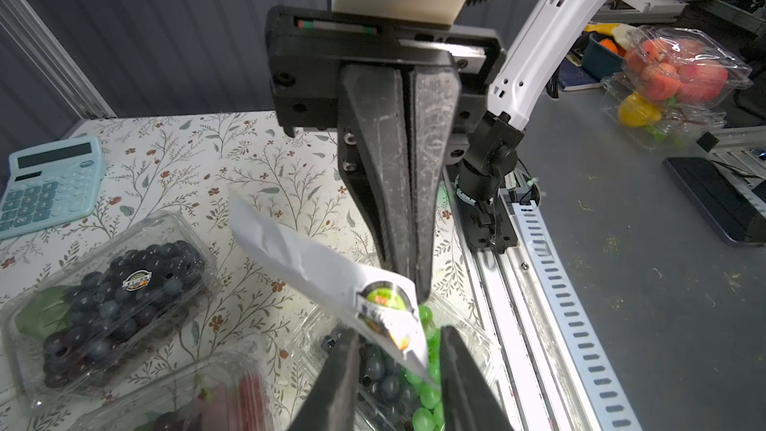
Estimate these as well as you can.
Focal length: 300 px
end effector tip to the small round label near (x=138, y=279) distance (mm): 355
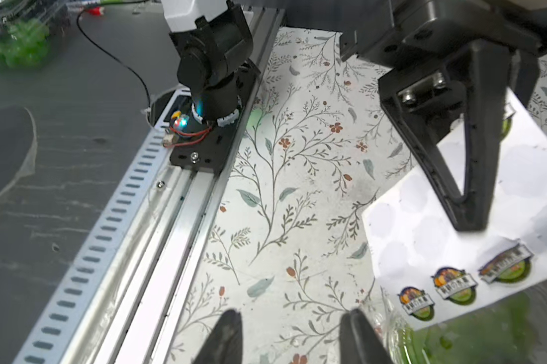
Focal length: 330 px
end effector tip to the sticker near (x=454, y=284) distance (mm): 96
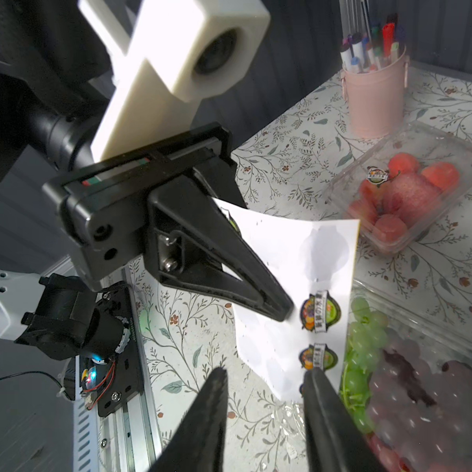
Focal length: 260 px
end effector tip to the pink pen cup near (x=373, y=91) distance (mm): 450
